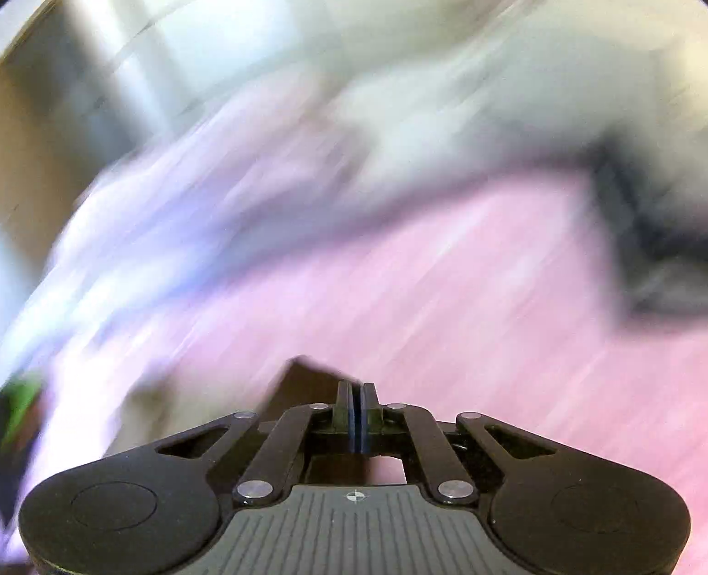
**Question:** Could you tell me how far apart the surface at column 192, row 160 and the surface at column 327, row 217 really are in cm?
**Answer:** Approximately 25.9 cm.

**Question:** how far is it the surface at column 261, row 21 to the surface at column 618, row 504
Use cm.
**Answer:** Approximately 212.9 cm.

**Question:** Quick one: depth of the surface at column 344, row 525 in cm?
**Answer:** Approximately 4.6 cm.

**Question:** Going by depth from the camera, is the surface at column 386, row 137 the nearer one relative to the surface at column 618, row 504?
**Answer:** No.

**Question:** Between the surface at column 261, row 21 and the surface at column 192, row 160, which is at greater depth?
**Answer:** The surface at column 261, row 21.

**Question:** Is the surface at column 327, row 217 farther from the camera than the surface at column 124, row 316?
**Answer:** No.

**Question:** If I drew a straight line from the surface at column 124, row 316 to the surface at column 344, row 525, how long would it be in cm?
**Answer:** Approximately 84.2 cm.

